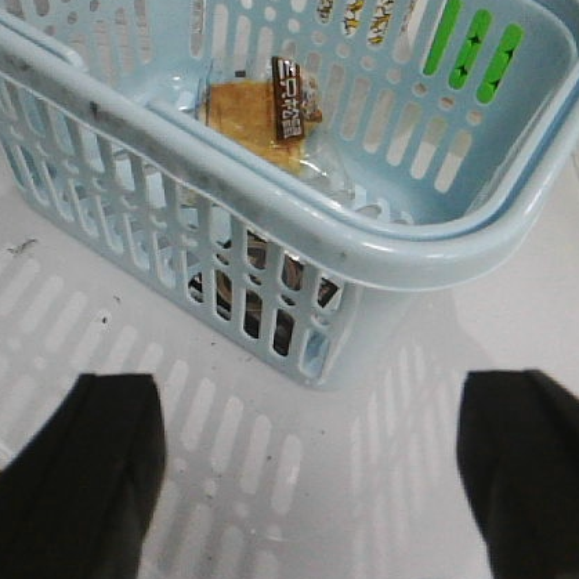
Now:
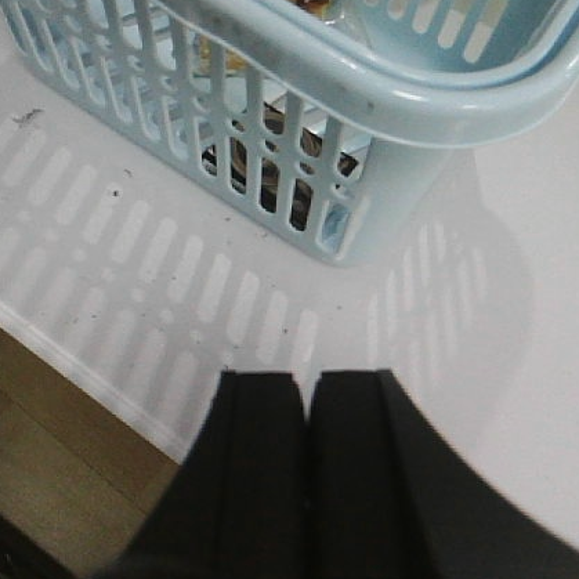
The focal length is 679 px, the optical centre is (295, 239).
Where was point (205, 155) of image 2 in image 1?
[191, 283]
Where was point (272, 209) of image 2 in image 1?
[256, 335]
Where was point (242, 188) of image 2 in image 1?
[227, 314]
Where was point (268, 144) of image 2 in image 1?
[252, 277]
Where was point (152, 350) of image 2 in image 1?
hidden
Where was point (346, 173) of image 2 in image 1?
[325, 301]
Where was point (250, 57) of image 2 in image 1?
[233, 209]
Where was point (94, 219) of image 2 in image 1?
[82, 345]
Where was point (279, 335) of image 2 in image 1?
[263, 462]
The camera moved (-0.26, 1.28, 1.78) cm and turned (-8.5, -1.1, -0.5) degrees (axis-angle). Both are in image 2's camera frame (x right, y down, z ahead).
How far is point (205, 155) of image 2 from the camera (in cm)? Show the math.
Same point in image 1: (191, 283)
Lens distortion: small
Without the rotation = (191, 283) rotated by (8.5, 1.1, 0.5) degrees = (204, 181)
Disparity in y = 181 − 155 = 26 px
Pixels from centre = 181 − 239 = -58 px
Depth = (focal length × move down − pixels from centre × move ahead) / disparity = (679 × 1.28 − (-58) × 1.78) / 26 = (869.12 − (-103.24)) / 26 = 972.36 / 26 = 37.4 cm
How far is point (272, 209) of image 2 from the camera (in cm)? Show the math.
Same point in image 1: (256, 335)
Lens distortion: small
Without the rotation = (256, 335) rotated by (8.5, 1.1, 0.5) degrees = (269, 233)
Disparity in y = 233 − 209 = 24 px
Pixels from centre = 233 − 239 = -6 px
Depth = (focal length × move down − pixels from centre × move ahead) / disparity = (679 × 1.28 − (-6) × 1.78) / 24 = (869.12 − (-10.68)) / 24 = 879.8 / 24 = 36.7 cm
